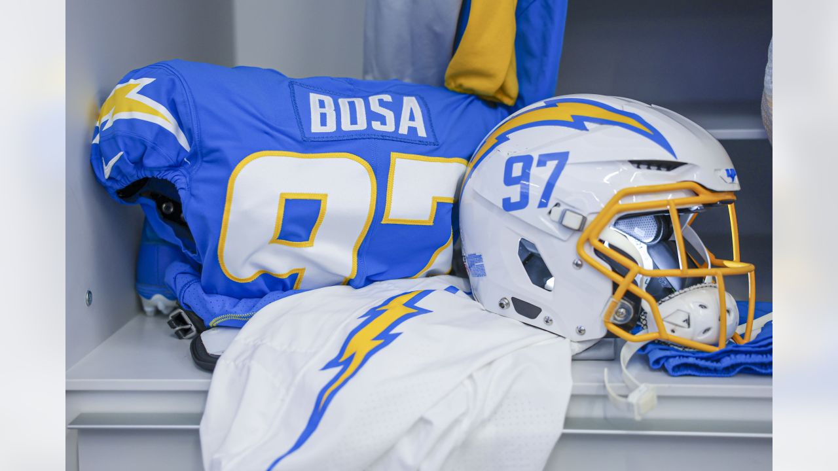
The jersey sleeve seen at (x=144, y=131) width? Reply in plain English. Looks like 16.4 cm.
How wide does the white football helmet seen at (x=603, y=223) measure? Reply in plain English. Probably around 28.1 cm.
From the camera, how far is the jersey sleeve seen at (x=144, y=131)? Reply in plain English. Its depth is about 107.4 cm.
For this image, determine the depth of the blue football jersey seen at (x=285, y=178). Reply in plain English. Maybe 112.0 cm.
